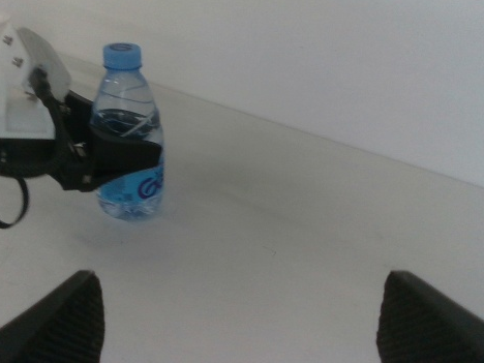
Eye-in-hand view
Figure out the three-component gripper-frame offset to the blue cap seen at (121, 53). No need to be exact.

3in to the left / 1in up / 12in forward.

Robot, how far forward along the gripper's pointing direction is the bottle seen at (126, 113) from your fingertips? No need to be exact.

11in.

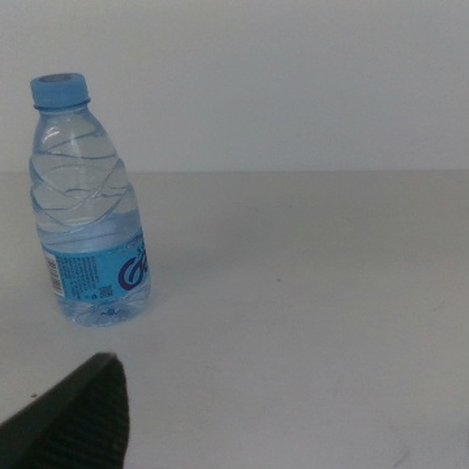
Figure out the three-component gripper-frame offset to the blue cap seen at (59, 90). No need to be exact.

5in to the left / 1in up / 10in forward.

